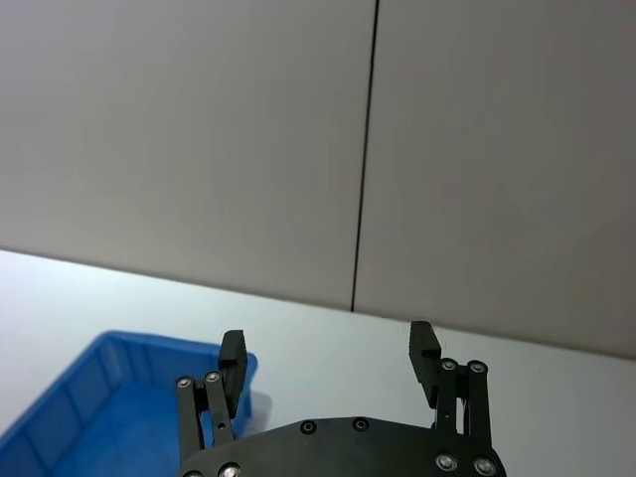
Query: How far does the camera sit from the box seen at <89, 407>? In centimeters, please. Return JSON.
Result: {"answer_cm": 39.5}
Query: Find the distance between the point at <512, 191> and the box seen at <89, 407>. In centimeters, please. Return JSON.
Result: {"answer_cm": 50.5}
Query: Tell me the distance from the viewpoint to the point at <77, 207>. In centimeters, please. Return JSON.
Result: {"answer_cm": 60.0}
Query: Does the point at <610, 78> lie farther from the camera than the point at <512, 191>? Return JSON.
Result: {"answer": false}
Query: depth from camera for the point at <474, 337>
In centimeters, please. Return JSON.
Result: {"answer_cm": 51.9}
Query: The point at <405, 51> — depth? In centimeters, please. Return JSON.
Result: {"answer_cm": 40.0}
